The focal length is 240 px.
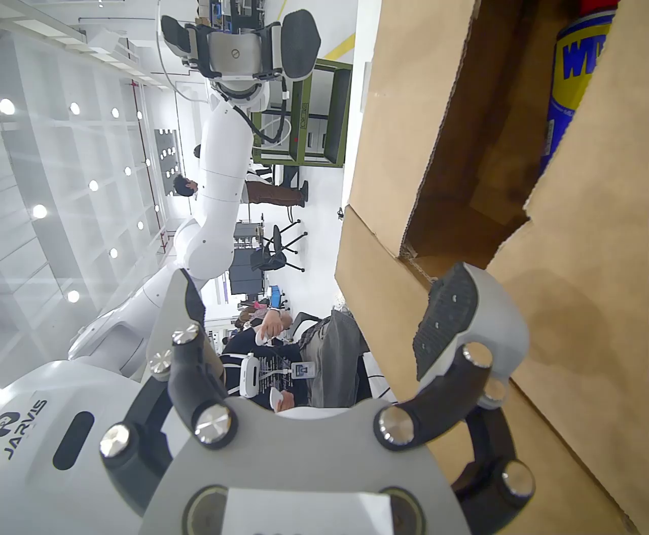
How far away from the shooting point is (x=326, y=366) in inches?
36.63

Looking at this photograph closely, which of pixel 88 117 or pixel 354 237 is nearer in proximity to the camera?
pixel 354 237

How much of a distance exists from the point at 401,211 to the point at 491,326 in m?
0.135

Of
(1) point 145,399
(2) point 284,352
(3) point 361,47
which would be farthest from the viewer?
(2) point 284,352

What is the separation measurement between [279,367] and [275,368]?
0.018 metres

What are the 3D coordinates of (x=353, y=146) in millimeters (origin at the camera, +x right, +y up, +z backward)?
(90, 270, -572)

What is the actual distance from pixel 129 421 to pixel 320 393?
0.956 m

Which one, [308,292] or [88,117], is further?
[88,117]

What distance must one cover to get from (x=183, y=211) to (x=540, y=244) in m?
7.268

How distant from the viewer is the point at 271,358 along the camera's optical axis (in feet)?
3.859

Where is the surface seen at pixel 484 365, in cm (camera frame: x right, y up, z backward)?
(4.8, -3.0, -6.6)

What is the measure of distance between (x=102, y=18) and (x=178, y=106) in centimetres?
199.5

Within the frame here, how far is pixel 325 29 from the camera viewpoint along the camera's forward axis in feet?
7.459

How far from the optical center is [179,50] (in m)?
0.208

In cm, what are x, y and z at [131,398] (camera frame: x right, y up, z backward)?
(-26.9, -20.4, -34.1)

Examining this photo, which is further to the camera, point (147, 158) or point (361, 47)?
point (147, 158)

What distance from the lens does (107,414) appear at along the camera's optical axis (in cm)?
30.3

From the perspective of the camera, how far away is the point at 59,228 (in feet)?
12.683

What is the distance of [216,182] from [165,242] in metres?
6.948

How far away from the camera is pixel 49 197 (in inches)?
146.23

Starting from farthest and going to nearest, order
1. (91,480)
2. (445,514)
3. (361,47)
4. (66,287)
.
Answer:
(66,287)
(361,47)
(91,480)
(445,514)

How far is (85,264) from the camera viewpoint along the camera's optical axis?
431.4 centimetres

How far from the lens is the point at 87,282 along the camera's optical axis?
432.0cm
